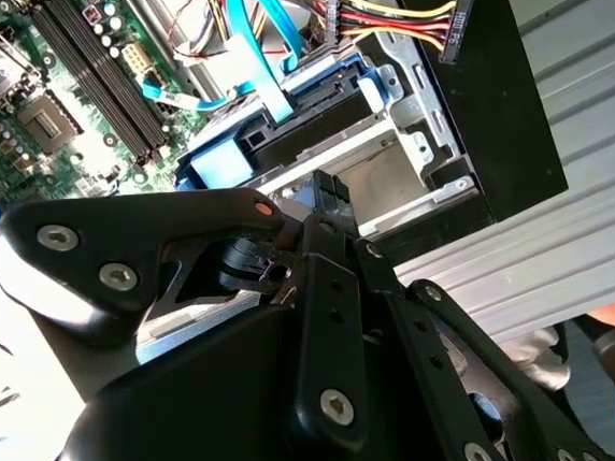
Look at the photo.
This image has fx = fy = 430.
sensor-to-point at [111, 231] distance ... 8.1 cm.
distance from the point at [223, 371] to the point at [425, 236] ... 16.1 cm.
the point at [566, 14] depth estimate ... 31.8 cm.
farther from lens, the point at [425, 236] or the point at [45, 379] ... The point at [425, 236].
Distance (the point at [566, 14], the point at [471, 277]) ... 23.9 cm.
